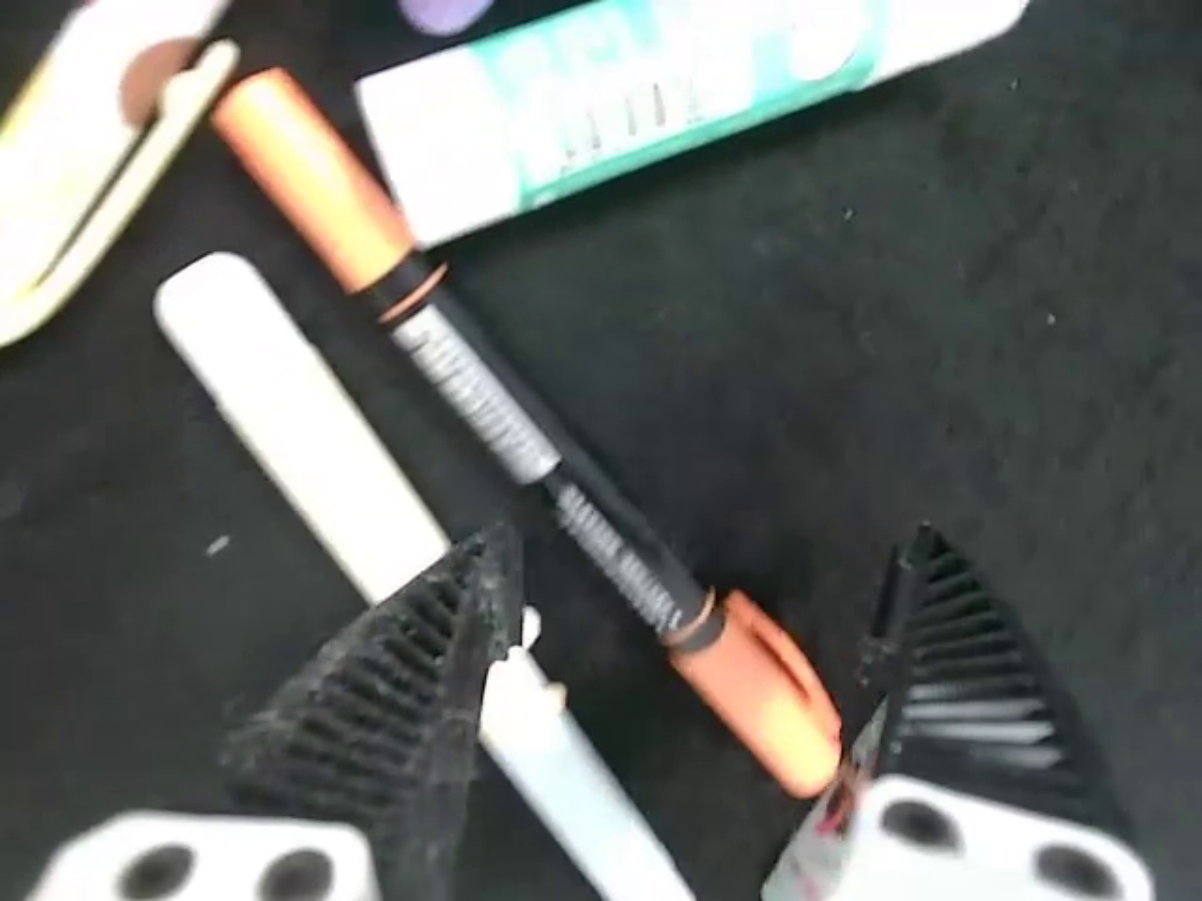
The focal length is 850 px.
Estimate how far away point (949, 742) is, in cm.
8.7
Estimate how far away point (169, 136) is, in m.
0.105
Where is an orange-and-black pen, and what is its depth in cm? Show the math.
Pixel: (740, 661)
Opposite edges: (231, 90), (835, 767)
Span in the image = sqrt((835 - 231)^2 + (767 - 90)^2) = 907 px
Physical span: about 14.4 cm
Distance from the camera = focal length * physical span / span in the image = 850 * 14.4 / 907 = 13.5 cm
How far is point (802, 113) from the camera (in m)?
0.128
